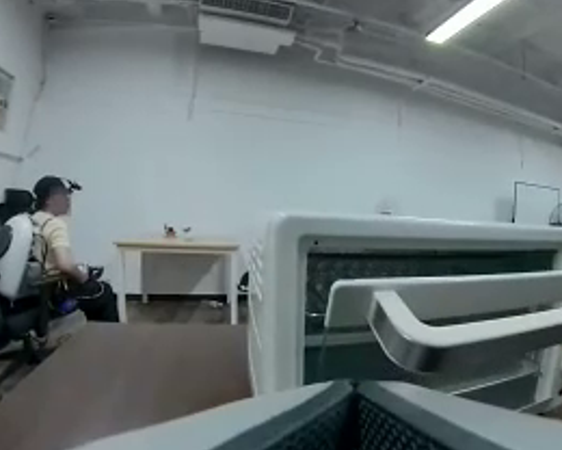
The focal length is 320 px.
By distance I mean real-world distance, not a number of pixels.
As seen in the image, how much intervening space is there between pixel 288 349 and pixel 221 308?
11.372 ft

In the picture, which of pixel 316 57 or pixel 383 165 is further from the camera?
pixel 383 165

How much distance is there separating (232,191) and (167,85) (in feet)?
4.629

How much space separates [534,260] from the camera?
1.072 feet

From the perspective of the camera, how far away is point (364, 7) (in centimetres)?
350.4

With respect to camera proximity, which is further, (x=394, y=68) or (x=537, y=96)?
(x=537, y=96)

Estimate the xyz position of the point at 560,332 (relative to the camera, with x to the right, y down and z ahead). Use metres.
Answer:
(0.165, 0.067, 0.146)

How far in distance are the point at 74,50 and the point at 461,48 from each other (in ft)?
14.706

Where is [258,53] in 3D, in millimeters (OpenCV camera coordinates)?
(-323, -2040, 3693)

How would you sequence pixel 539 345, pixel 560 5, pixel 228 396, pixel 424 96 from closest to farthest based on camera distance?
1. pixel 539 345
2. pixel 228 396
3. pixel 560 5
4. pixel 424 96

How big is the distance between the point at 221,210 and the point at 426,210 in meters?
2.654

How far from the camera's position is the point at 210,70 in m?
3.623

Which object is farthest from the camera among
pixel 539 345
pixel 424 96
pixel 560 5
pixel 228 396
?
pixel 424 96

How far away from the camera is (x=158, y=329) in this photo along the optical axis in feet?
2.396

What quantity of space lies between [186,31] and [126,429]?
414.1 centimetres

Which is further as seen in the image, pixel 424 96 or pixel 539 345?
pixel 424 96

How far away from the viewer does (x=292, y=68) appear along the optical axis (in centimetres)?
377.4

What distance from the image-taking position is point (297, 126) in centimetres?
380.4

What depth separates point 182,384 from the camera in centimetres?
49.1

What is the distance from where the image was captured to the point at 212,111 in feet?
11.965

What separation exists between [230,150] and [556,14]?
4.346 meters

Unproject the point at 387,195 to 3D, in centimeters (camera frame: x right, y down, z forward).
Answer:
(135.9, -38.1, 401.3)

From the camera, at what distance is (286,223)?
0.795ft
